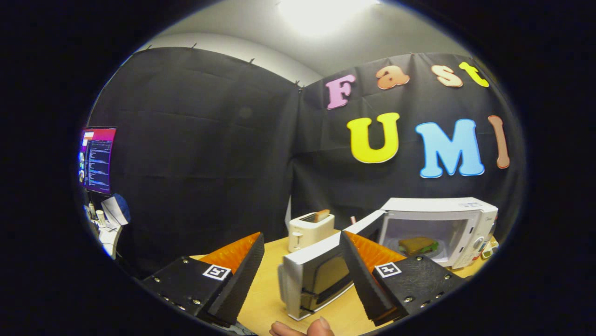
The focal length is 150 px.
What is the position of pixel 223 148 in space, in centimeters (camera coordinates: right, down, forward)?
(-45.6, -16.9, 79.1)

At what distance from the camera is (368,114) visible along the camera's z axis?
77.3 centimetres

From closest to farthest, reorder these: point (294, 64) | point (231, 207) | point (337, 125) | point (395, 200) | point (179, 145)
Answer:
point (395, 200) < point (179, 145) < point (231, 207) < point (337, 125) < point (294, 64)

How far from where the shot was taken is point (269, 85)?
3.307 feet

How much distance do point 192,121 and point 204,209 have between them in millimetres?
569

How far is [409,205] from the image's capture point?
382 millimetres

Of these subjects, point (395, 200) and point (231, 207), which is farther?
point (231, 207)

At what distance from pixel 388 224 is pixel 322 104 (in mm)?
1034

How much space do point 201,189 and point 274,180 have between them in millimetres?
476

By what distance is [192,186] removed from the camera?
2.171 ft

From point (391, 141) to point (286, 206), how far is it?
822 mm

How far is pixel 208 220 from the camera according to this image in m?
0.703

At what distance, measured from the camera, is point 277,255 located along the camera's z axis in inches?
19.44

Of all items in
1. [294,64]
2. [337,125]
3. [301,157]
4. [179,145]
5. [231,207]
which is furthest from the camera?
[294,64]

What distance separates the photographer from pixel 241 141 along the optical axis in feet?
2.849

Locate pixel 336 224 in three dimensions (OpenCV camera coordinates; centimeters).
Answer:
(20.2, 34.6, 85.2)

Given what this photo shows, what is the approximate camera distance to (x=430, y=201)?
40.0 cm

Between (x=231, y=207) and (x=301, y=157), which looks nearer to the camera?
(x=231, y=207)

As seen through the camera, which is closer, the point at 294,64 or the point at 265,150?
the point at 265,150

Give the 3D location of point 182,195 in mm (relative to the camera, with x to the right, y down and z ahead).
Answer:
(-631, 128, 620)

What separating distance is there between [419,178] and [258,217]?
0.937 m

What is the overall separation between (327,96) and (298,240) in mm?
1105

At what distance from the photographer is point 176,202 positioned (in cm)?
59.3
